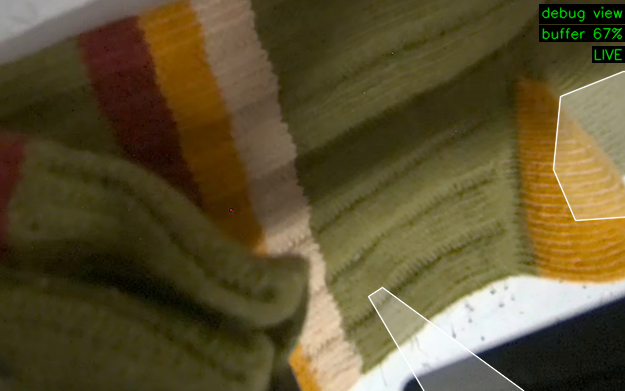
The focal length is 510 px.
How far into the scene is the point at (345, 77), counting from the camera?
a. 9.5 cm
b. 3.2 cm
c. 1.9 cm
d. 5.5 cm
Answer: a
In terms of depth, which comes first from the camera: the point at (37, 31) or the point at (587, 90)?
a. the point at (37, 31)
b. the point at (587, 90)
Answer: a
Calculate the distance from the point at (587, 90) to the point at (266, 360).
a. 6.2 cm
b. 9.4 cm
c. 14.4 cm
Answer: b
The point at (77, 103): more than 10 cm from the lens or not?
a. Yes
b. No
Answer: b
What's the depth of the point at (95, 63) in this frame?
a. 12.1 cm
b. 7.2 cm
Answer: b
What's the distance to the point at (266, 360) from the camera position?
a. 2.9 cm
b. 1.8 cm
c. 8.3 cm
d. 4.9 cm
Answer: c
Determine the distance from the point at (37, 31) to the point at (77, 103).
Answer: 1.2 cm
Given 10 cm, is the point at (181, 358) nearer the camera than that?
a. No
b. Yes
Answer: b
